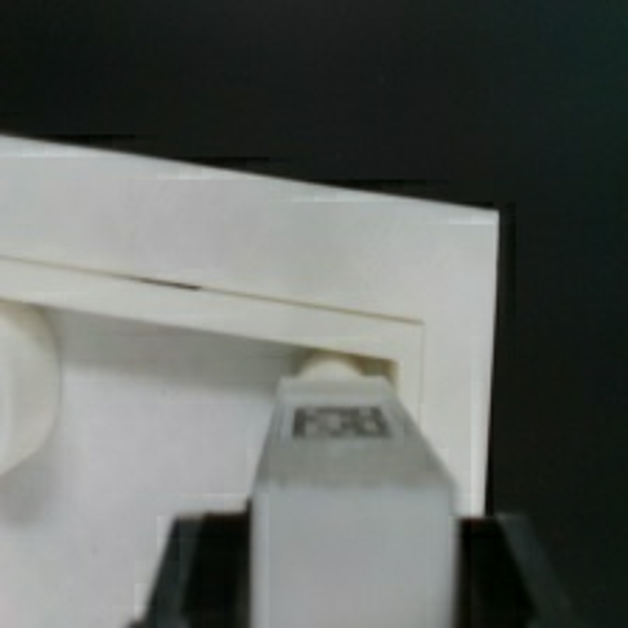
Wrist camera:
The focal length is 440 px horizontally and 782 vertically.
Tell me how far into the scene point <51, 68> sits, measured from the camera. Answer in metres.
0.159 m
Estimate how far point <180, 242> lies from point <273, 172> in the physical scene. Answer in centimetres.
4.1 cm
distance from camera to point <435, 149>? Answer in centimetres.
15.9 cm
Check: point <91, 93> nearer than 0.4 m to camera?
Yes
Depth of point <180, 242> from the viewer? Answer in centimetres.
13.1 cm
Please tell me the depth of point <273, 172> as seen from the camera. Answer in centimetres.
16.0 cm
